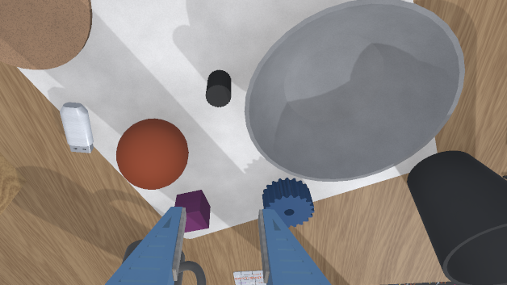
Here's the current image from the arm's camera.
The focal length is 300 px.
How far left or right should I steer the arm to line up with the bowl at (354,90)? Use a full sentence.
With respect to the gripper tips, the lateral displacement of the bowl at (354,90) is 10.1 centimetres to the right.
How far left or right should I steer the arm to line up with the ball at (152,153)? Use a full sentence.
With respect to the gripper tips, the lateral displacement of the ball at (152,153) is 5.2 centimetres to the left.
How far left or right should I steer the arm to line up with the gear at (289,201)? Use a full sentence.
With respect to the gripper tips, the lateral displacement of the gear at (289,201) is 6.0 centimetres to the right.
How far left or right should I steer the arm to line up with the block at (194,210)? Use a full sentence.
With respect to the gripper tips, the lateral displacement of the block at (194,210) is 2.9 centimetres to the left.
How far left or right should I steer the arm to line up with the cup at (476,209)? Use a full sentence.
With respect to the gripper tips, the lateral displacement of the cup at (476,209) is 18.2 centimetres to the right.
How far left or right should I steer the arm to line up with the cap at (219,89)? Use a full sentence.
With respect to the gripper tips, the lateral displacement of the cap at (219,89) is 0.4 centimetres to the left.
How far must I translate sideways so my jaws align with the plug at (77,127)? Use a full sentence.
In the left-right direction, the plug at (77,127) is displaced from the claw by 12.4 centimetres to the left.
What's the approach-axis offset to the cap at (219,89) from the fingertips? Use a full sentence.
Ignoring sideways offset, the cap at (219,89) is ahead of the fingertips along the tool axis by 10.4 centimetres.
